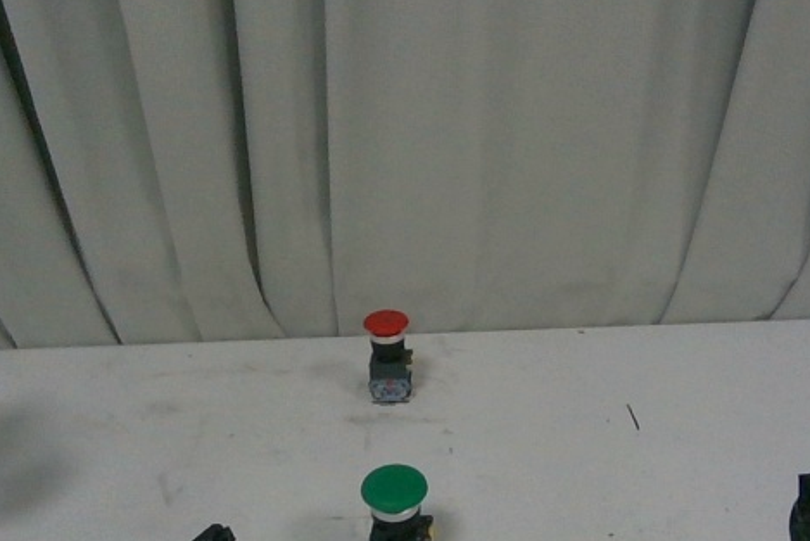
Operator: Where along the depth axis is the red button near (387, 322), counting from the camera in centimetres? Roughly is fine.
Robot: roughly 58cm
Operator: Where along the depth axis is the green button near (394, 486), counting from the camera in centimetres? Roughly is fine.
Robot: roughly 40cm
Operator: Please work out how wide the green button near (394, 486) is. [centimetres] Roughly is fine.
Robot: roughly 4cm
